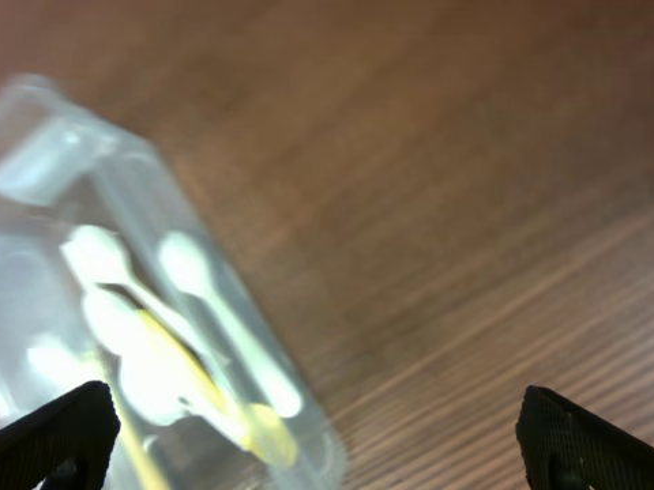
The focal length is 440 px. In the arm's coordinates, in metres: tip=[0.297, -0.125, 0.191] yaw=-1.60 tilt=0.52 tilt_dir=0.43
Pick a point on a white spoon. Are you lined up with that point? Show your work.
White spoon: pixel (181, 253)
Spot straight below the gripper: (393, 306)
Offset right in the picture ≈ -0.153 m
Offset up in the picture ≈ 0.034 m
Picture right, in the arm's axes = (cos(yaw), sin(yaw)) = (cos(-1.60), sin(-1.60)) = (-0.029, -1.000)
Picture up, in the arm's axes = (-sin(yaw), cos(yaw)) = (1.000, -0.029)
Move = offset right · picture right + offset up · picture up = -0.153 · (-0.029, -1.000) + 0.034 · (1.000, -0.029) = (0.038, 0.152) m
Target = tip + move = (0.297, -0.125) + (0.038, 0.152) = (0.335, 0.027) m
Distance to move = √(0.038² + 0.152²) = 0.157 m
Lined up (within 0.02 m)? 0.157 ≥ 0.02, so no
